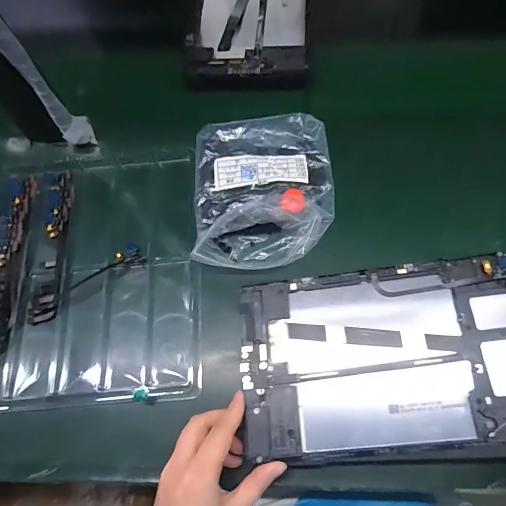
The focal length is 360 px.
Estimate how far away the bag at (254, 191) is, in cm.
37.5
